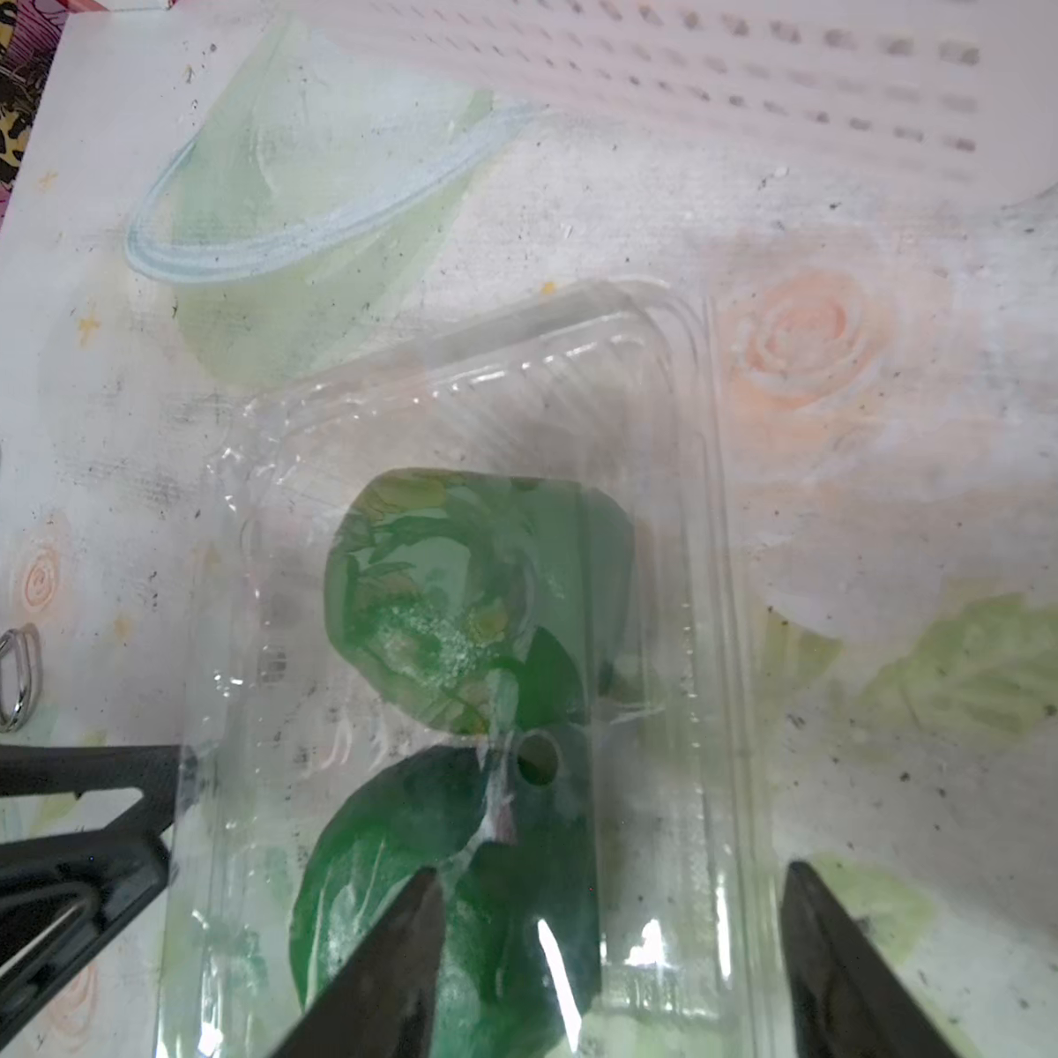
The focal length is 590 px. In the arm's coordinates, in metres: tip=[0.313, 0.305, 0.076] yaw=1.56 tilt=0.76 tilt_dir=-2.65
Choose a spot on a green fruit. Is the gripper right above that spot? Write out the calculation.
Green fruit: pixel (478, 570)
Where the gripper would land: (718, 802)
Offset right in the picture ≈ -0.042 m
Offset up in the picture ≈ 0.053 m
Picture right, in the arm's axes = (cos(yaw), sin(yaw)) = (cos(1.56), sin(1.56)) = (0.011, 1.000)
Picture up, in the arm's axes = (-sin(yaw), cos(yaw)) = (-1.000, 0.011)
Move = offset right × picture right + offset up × picture up = -0.042 × (0.011, 1.000) + 0.053 × (-1.000, 0.011) = (-0.053, -0.041) m
New position = tip + move = (0.313, 0.305) + (-0.053, -0.041) = (0.260, 0.264) m
Distance to move = √((-0.053)² + (-0.041)²) = 0.067 m
Lined up (within 0.02 m)? 0.067 ≥ 0.02, so no
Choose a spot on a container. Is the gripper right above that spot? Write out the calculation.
Container: pixel (555, 406)
Where the gripper would land: (718, 802)
Offset right in the picture ≈ -0.051 m
Offset up in the picture ≈ 0.110 m
Picture right, in the arm's axes = (cos(yaw), sin(yaw)) = (cos(1.56), sin(1.56)) = (0.011, 1.000)
Picture up, in the arm's axes = (-sin(yaw), cos(yaw)) = (-1.000, 0.011)
Move = offset right × picture right + offset up × picture up = -0.051 × (0.011, 1.000) + 0.110 × (-1.000, 0.011) = (-0.111, -0.050) m
New position = tip + move = (0.313, 0.305) + (-0.111, -0.050) = (0.202, 0.255) m
Distance to move = √((-0.111)² + (-0.050)²) = 0.122 m
Lined up (within 0.02 m)? 0.122 ≥ 0.02, so no
